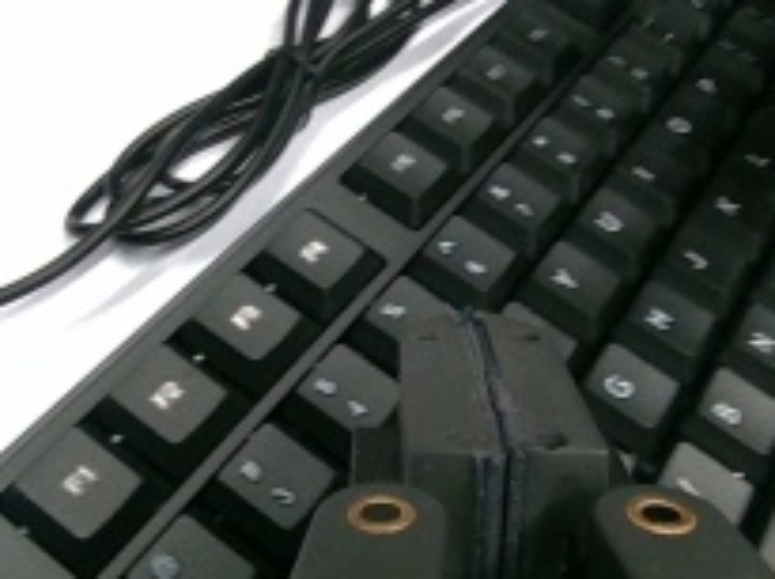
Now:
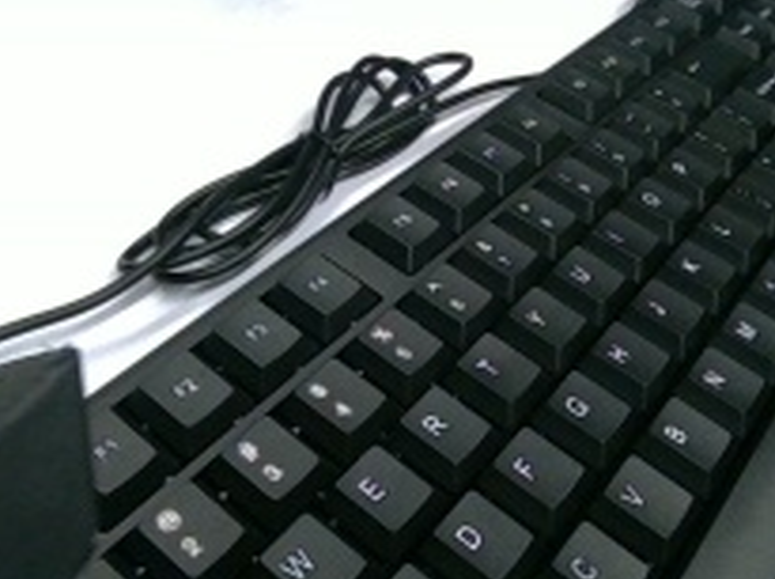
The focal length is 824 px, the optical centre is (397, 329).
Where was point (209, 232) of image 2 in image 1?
[176, 180]
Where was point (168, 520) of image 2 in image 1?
[163, 566]
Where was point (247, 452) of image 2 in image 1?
[249, 470]
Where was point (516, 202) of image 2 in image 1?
[529, 134]
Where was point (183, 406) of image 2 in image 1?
[166, 419]
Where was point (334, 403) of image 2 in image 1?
[346, 401]
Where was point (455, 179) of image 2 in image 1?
[459, 109]
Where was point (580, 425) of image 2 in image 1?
[623, 409]
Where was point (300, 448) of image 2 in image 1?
[311, 461]
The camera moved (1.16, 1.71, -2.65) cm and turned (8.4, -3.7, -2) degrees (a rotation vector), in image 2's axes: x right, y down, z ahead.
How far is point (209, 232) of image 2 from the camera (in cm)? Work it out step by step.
In image 1: (176, 180)
Lens distortion: small
Without the rotation = (176, 180) rotated by (-8.4, 3.7, 2) degrees = (238, 297)
Parallax in y = 297 - 232 = 65 px
Pixels from centre = 297 - 329 = -32 px
Depth = (focal length · move down - pixels from centre · move ahead) / parallax = (824 · 1.71 - (-32) · (-2.65)) / 65 = (1409.04 - 84.8) / 65 = 1324.24 / 65 = 20.4 cm
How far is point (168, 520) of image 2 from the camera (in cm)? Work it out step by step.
In image 1: (163, 566)
Lens distortion: small
Without the rotation = (163, 566) rotated by (-8.4, 3.7, 2) degrees = (198, 690)
Parallax in y = 690 - 520 = 170 px
Pixels from centre = 690 - 329 = 361 px
Depth = (focal length · move down - pixels from centre · move ahead) / parallax = (824 · 1.71 - 361 · (-2.65)) / 170 = (1409.04 - (-956.65)) / 170 = 2365.69 / 170 = 13.9 cm
